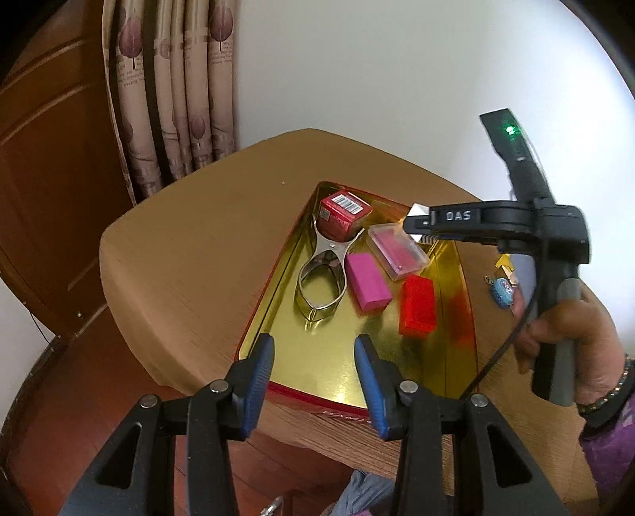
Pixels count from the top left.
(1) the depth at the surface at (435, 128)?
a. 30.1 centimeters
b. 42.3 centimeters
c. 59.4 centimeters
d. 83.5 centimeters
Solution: b.
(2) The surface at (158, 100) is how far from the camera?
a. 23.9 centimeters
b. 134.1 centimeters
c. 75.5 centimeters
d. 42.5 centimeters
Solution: d.
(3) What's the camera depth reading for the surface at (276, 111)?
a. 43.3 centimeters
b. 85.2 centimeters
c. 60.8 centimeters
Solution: c.
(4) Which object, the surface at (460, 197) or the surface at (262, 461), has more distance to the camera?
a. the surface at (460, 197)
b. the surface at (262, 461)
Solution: b.
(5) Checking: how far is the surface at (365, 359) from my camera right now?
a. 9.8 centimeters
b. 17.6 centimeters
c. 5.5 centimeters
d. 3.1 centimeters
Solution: a.
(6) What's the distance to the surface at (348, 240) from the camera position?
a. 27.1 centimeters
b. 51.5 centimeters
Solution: a.
